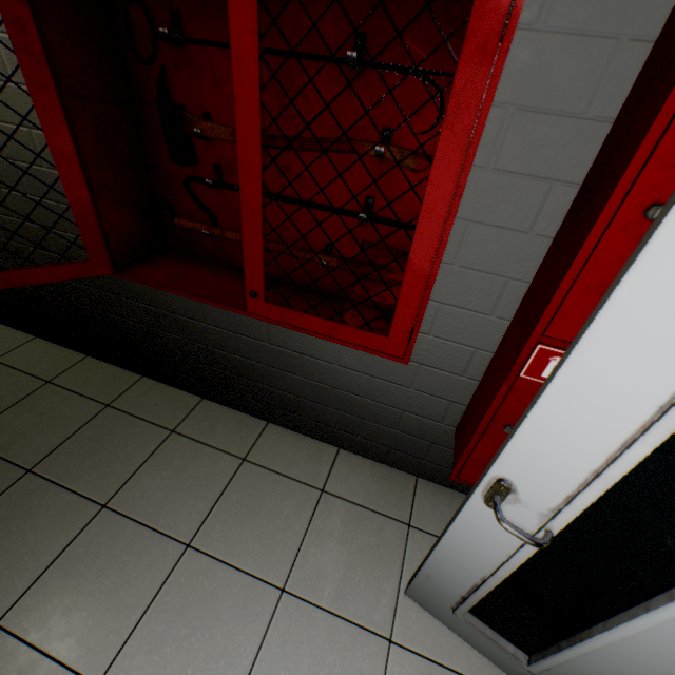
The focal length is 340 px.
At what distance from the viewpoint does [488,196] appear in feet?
3.64

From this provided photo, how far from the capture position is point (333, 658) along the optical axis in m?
1.36

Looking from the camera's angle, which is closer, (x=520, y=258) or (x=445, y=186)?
(x=445, y=186)

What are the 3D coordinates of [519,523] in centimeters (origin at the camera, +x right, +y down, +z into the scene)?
(52, 53, 96)

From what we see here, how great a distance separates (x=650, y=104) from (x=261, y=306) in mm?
1196

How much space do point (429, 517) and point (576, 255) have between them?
5.12 feet

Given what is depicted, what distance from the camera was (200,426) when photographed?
2152mm

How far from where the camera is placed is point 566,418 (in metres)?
0.74

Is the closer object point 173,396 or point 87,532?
point 87,532

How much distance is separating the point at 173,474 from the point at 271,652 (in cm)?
98

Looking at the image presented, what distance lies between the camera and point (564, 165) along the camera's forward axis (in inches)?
39.4

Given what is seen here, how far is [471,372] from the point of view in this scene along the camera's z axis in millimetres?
1509

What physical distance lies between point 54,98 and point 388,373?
160 cm

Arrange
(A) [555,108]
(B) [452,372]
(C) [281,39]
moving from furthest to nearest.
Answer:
(B) [452,372], (C) [281,39], (A) [555,108]

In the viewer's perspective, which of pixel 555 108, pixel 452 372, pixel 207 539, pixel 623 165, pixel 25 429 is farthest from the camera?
pixel 25 429

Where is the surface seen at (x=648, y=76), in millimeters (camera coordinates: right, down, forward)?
(737, -620, 801)

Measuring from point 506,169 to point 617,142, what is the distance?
270 millimetres

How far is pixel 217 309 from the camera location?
1.81 m

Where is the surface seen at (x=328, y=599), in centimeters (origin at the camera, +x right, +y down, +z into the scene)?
(-4, 118, 152)

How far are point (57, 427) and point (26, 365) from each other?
28.1 inches

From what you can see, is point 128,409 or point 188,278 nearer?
point 188,278

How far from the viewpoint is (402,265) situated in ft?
4.29

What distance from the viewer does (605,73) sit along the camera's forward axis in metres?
0.87
